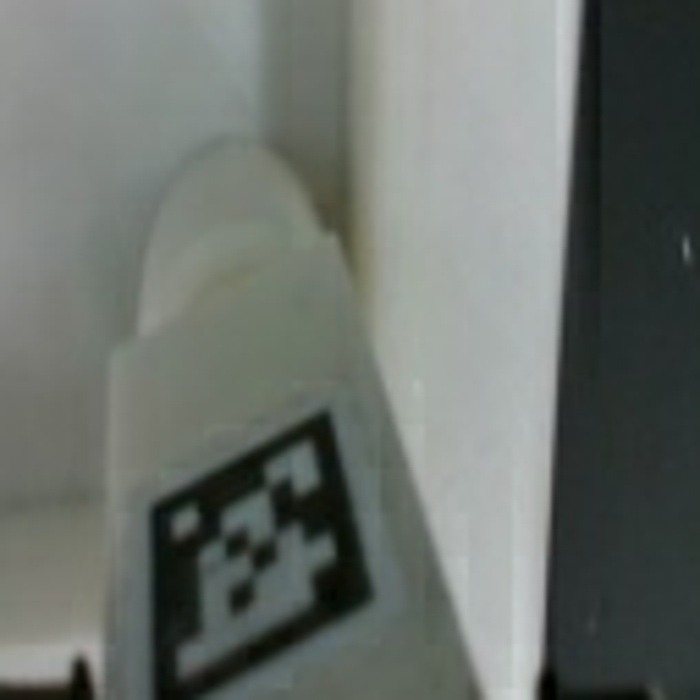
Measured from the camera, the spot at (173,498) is 0.080 meters away.
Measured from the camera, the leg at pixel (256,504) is 0.078 meters away.
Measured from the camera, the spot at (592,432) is 0.169 meters away.
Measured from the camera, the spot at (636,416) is 0.170 meters away.
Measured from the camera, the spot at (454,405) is 0.130 meters away.
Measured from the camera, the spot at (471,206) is 0.124 meters away.
